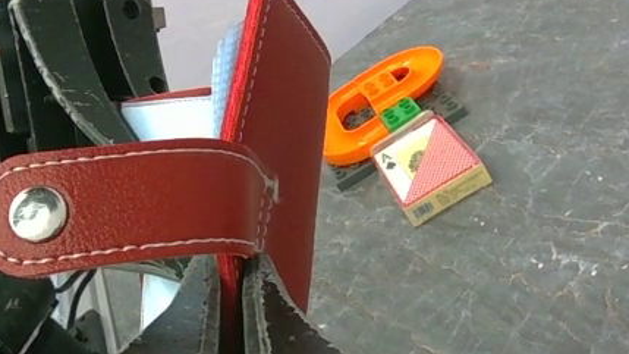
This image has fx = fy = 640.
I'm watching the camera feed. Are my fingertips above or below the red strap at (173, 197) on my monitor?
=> below
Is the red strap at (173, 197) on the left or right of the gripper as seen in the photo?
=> left
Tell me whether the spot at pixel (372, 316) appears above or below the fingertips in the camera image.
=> below
